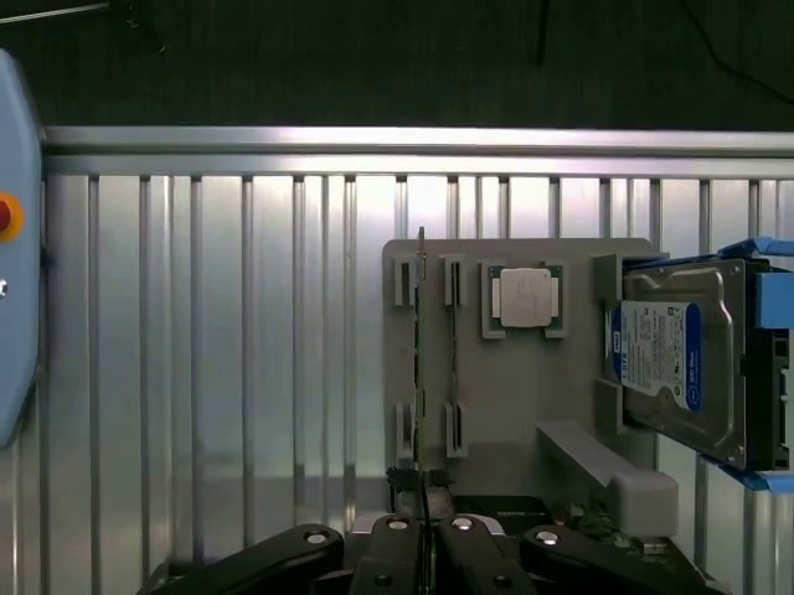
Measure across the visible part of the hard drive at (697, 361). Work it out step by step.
Actual size: about 10.2 cm
Edge pixels: (697, 260), (697, 450)
Size in pixels = 450 - 260 = 190 px
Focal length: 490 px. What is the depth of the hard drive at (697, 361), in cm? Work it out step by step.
Depth = focal length * actual size / size in pixels = 490 * 10.2 / 190 = 26.3 cm
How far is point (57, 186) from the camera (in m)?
0.372
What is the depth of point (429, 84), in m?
1.212
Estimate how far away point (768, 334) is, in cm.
22.7
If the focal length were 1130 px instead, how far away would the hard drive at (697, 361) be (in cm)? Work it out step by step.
Depth = focal length * actual size / size in pixels = 1130 * 10.2 / 190 = 60.7 cm
